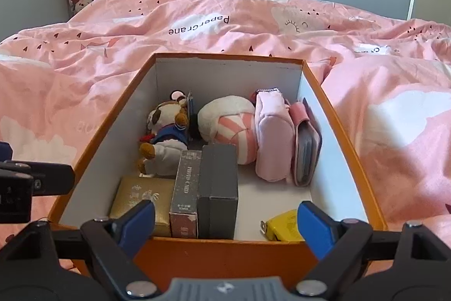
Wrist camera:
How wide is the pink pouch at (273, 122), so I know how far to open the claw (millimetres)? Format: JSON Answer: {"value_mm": 41}
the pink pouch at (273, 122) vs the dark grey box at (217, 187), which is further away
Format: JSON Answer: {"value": "pink pouch"}
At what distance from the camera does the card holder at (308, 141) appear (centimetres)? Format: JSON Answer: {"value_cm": 30.8}
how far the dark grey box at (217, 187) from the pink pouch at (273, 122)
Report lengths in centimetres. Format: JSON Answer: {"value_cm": 10.4}
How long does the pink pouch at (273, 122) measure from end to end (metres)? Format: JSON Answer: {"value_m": 0.114}
